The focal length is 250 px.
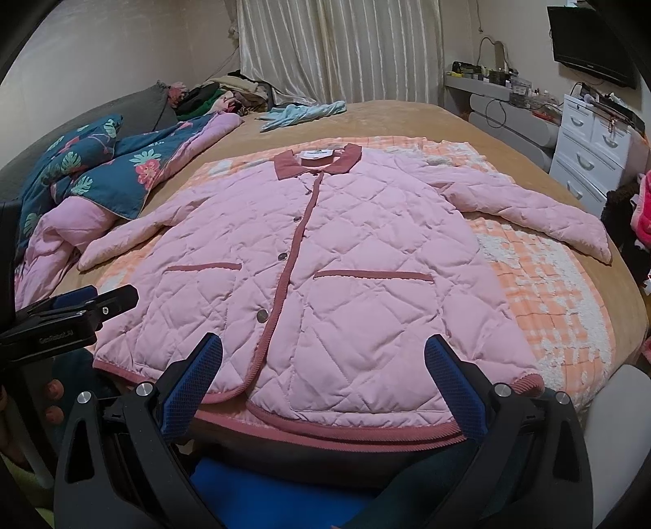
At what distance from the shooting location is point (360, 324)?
237 millimetres

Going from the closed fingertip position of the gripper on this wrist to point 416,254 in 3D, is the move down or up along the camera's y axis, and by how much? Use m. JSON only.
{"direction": "up", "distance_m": 0.053}

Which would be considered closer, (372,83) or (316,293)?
(316,293)

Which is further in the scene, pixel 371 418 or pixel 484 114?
pixel 484 114

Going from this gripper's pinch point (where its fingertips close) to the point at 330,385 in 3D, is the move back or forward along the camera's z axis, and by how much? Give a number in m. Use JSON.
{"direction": "forward", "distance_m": 0.073}

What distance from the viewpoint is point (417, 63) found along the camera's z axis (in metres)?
1.90

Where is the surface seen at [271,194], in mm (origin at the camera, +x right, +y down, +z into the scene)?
(-110, -153, 504)

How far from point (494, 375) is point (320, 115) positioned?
1342mm

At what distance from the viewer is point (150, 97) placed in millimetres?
1351

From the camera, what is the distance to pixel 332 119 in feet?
3.60

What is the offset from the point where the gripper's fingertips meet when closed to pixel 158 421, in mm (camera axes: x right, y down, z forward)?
(-54, 12, -74)

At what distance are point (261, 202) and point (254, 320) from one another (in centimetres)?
29.4

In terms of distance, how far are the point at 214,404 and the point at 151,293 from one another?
20.4 cm

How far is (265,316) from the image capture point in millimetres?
269

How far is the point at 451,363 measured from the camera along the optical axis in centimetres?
8.5

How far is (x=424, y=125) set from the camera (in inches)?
35.16

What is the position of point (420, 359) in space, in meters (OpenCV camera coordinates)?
(0.086, 0.082, 0.201)

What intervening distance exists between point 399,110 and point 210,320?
142.8 centimetres

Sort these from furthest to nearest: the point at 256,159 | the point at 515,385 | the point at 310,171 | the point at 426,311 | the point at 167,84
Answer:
the point at 167,84 → the point at 256,159 → the point at 310,171 → the point at 426,311 → the point at 515,385

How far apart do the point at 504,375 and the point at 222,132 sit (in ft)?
5.14

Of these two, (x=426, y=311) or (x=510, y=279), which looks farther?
(x=510, y=279)

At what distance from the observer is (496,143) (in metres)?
0.72

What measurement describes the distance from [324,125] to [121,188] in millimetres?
886

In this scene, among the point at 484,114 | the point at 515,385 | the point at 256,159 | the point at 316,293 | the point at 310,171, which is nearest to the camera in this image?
the point at 515,385

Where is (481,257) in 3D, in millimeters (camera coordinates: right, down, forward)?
(207, -13, 282)

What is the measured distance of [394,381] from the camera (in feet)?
0.63

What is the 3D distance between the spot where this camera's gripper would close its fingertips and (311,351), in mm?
105
